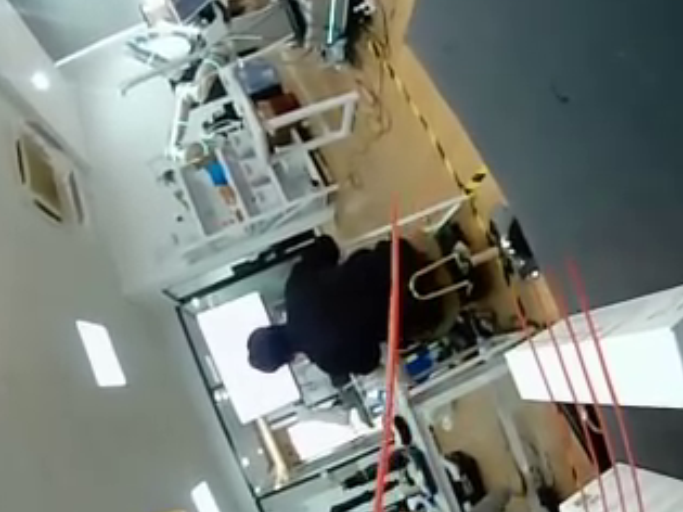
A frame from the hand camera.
1. depth of the spot at (94, 157)
I need it in metres.
Approx. 4.86 m.
2. please estimate depth for the spot at (352, 448)
I need it in metres.
Approx. 5.74 m.
3. Tell me the distance between the camera and the spot at (31, 57). I need it in metres.
Approx. 4.01 m.
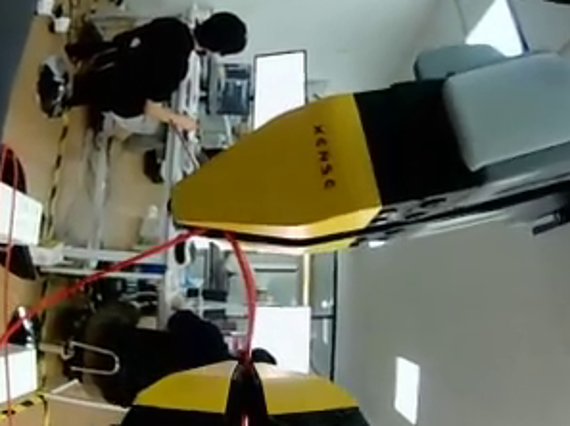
4. depth of the spot at (71, 263)
I need it in metres.
Approx. 2.15 m.
5. please estimate depth for the spot at (519, 319)
I need it in metres.
Approx. 2.01 m.
6. Tell me the distance between the camera and the spot at (281, 12). I need it in metres.
Approx. 3.19 m.
